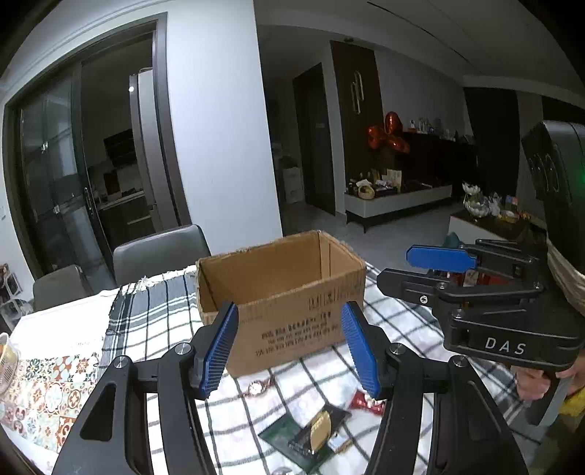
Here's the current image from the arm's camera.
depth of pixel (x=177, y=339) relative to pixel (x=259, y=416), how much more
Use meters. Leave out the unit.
0.143
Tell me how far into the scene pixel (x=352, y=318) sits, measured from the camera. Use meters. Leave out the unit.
0.101
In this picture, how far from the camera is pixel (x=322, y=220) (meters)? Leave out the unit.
2.915
